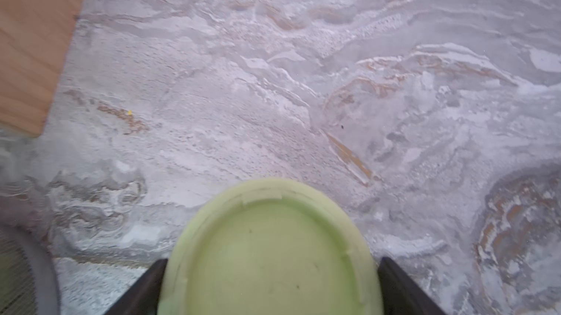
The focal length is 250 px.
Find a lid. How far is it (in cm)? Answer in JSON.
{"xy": [270, 288], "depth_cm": 9.6}
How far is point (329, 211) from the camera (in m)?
0.101
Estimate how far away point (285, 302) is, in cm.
9.5
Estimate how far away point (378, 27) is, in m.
0.251
